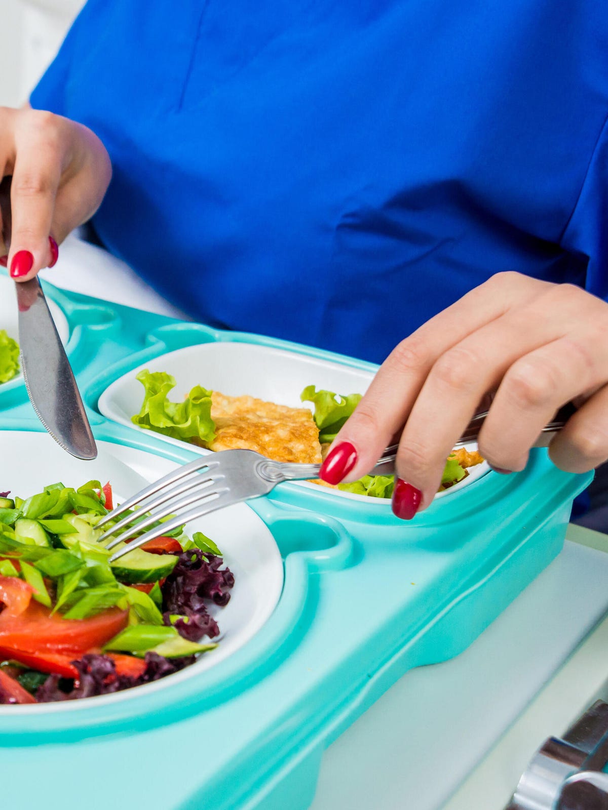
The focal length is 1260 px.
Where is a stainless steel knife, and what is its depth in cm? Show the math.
Location: (50, 375)
Opposite edges: (21, 283), (78, 457)
Size in pixels = √((78 - 21)² + (457 - 283)²) = 183 px
True size ≈ 7.7 cm
Depth = focal length · true size / size in pixels = 1260 · 7.7 / 183 = 53.0 cm
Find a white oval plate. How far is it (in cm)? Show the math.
Location: (255, 383)
Opposite edges: (115, 380), (475, 445)
Size in pixels = √((475 - 115)² + (445 - 380)²) = 366 px
True size ≈ 18.5 cm
Depth = focal length · true size / size in pixels = 1260 · 18.5 / 366 = 63.7 cm
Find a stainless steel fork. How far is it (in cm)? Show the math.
Location: (237, 486)
Opposite edges: (97, 525), (574, 408)
Size in pixels = √((574 - 97)² + (525 - 408)²) = 491 px
True size ≈ 18.3 cm
Depth = focal length · true size / size in pixels = 1260 · 18.3 / 491 = 47.0 cm
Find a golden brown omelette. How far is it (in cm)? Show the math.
Location: (264, 429)
Opposite edges: (211, 414), (320, 445)
Size in pixels = √((320 - 211)² + (445 - 414)²) = 113 px
True size ≈ 5.3 cm
Depth = focal length · true size / size in pixels = 1260 · 5.3 / 113 = 59.1 cm
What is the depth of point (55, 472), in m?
0.530
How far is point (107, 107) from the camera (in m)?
0.718
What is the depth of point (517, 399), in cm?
44.7
